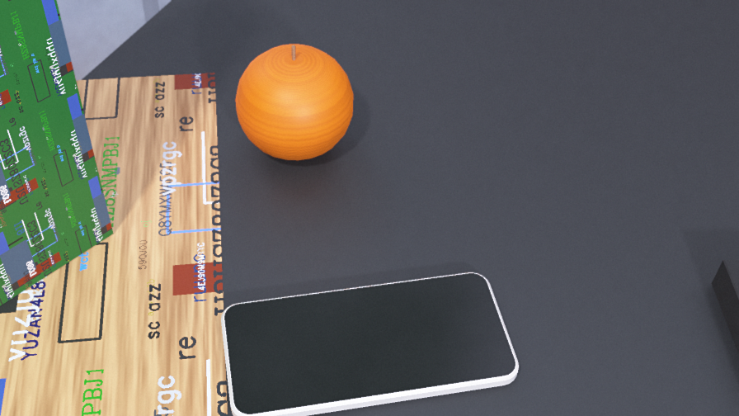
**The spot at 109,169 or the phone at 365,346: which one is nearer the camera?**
phone at 365,346

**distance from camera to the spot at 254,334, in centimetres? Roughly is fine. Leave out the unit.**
52

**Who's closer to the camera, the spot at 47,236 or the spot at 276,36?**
spot at 47,236

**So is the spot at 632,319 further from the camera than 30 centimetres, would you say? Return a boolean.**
true

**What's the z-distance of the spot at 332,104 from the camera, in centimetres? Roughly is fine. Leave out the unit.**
59

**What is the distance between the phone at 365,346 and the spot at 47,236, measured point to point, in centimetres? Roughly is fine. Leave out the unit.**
19

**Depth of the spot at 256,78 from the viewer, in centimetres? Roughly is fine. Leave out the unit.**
59

